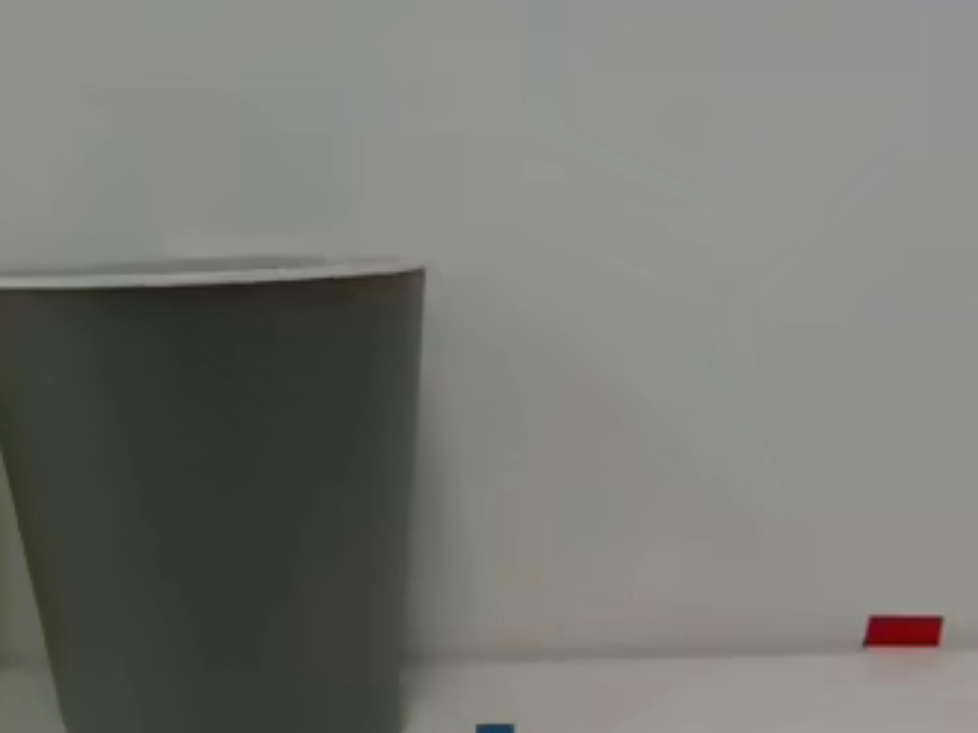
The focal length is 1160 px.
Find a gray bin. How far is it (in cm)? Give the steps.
Position in the image: (211, 521)
Opposite edges: (25, 545), (406, 531)
Span in the image = √((406 − 25)² + (545 − 531)²) = 381 px
Physical span ≈ 16.4 cm
Distance = focal length × physical span ÷ span in the image = 1160 × 16.4 ÷ 381 = 49.9 cm
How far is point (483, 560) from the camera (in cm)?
66.4
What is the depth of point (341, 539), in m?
0.487
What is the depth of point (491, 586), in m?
0.669
